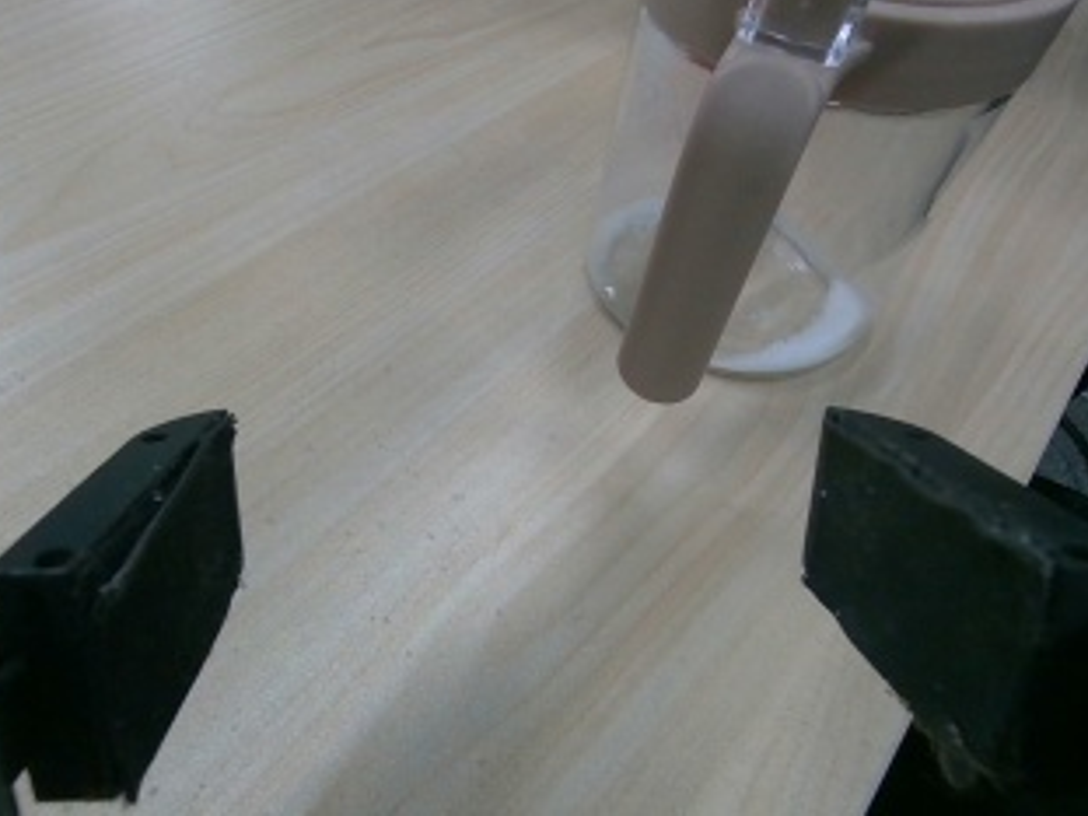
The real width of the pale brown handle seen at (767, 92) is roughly 1.7 centimetres.
